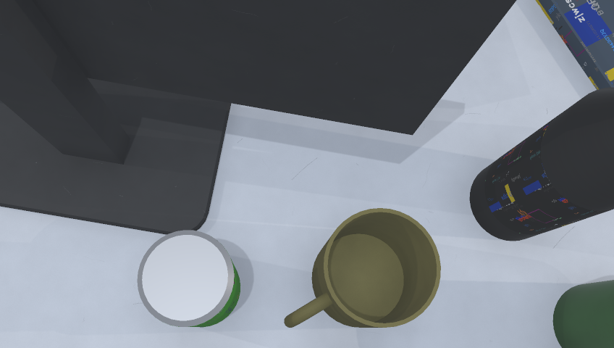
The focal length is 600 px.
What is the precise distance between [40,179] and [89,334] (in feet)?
0.47

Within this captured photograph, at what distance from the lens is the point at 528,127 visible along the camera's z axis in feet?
1.92

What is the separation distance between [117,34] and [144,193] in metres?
0.22

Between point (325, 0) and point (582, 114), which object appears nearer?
point (325, 0)

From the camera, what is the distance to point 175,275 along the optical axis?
1.340 feet

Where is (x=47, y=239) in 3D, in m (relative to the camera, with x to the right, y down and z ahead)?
(-0.229, 0.058, 0.528)

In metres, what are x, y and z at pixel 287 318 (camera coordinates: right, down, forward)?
(-0.015, 0.109, 0.453)

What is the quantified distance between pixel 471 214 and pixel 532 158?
138mm

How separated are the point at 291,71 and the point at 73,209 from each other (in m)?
0.28

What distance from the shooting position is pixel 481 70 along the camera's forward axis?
23.52 inches

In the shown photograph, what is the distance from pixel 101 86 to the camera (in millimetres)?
556

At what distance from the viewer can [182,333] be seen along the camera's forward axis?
20.31 inches

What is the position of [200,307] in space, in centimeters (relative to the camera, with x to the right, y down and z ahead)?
(-7.2, 9.0, 40.4)

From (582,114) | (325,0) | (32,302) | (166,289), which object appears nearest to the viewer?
(325,0)

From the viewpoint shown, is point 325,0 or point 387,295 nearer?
point 325,0

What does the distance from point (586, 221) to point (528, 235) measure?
85 millimetres

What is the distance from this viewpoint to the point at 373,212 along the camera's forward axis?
44.1 cm

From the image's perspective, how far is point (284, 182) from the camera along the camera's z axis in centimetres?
55.5

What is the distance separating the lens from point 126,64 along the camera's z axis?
0.38 m

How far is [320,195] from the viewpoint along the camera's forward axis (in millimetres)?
555

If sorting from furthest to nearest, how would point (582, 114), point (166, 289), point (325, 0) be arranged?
point (166, 289) > point (582, 114) > point (325, 0)

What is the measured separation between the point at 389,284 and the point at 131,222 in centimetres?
23.5

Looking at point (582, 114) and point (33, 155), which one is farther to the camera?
point (33, 155)
